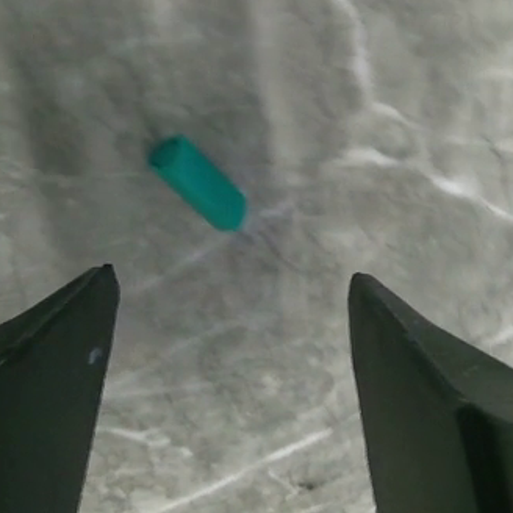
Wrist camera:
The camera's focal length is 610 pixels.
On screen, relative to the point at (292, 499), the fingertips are higher.
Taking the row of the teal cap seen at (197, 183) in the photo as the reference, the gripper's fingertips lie below it.
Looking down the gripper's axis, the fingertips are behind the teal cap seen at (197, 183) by 29mm.
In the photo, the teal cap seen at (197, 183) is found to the left of the gripper.
